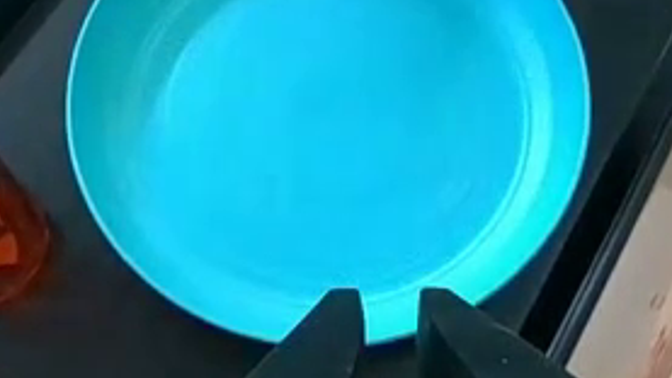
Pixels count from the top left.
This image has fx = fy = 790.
Query: What's the range from the camera to the spot at (x=66, y=32) (mm)? Digits only.
Result: 429
Query: What's the z-distance of the spot at (x=510, y=124) from the camera (mm)? Digits only.
Result: 403
Query: Quick check: how far is the spot at (x=454, y=374) from the spot at (x=66, y=32) (mm)? Digits only.
Result: 394
Query: Could you figure out which of the spot at (x=32, y=291) and the spot at (x=454, y=374) is farther away?
Result: spot at (x=32, y=291)
Query: What's the distance between the spot at (x=66, y=367) and the spot at (x=32, y=291) (mm)? Digits only.
Result: 41
Query: Tell me the distance from the viewpoint to the spot at (x=69, y=335). I need it in mm. Digits only.
Result: 375
Query: Estimate the camera's range to the spot at (x=367, y=204). I need it in mm. Digits only.
Result: 393
